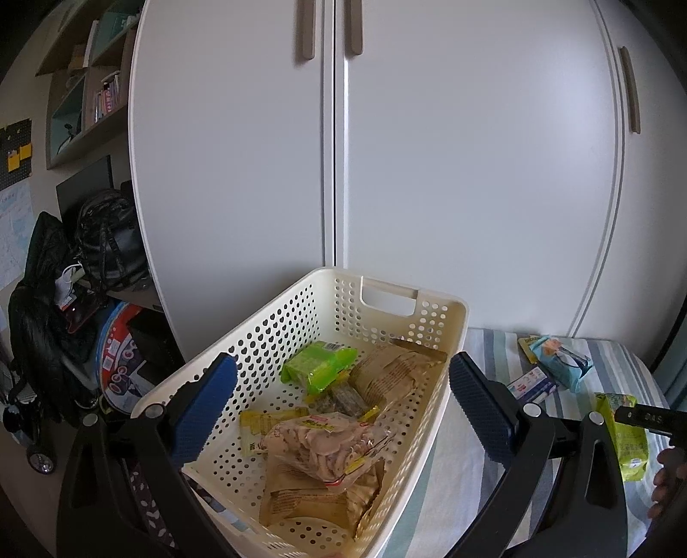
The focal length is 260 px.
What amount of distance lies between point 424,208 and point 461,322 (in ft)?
0.503

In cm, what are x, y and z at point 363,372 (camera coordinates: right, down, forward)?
(2.5, 9.7, 26.9)

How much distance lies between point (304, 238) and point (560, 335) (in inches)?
18.55

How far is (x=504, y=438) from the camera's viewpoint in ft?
0.192

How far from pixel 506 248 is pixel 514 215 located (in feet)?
0.158

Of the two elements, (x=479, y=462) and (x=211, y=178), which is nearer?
(x=479, y=462)

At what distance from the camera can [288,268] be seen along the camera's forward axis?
404 mm

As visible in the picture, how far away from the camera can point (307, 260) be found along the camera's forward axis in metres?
0.391

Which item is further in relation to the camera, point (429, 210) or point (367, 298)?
point (367, 298)

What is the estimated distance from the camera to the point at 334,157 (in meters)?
0.313

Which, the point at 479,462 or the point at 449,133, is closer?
the point at 479,462

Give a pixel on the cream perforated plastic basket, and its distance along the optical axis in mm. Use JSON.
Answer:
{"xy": [275, 326], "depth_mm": 273}

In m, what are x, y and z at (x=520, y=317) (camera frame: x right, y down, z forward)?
(0.286, 0.057, 0.348)

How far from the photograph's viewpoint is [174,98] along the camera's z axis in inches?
11.91

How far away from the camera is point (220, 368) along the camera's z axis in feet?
0.300

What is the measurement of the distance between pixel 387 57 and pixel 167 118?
1.213 feet

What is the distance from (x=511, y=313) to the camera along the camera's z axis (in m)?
0.350

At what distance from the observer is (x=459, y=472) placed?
187 mm
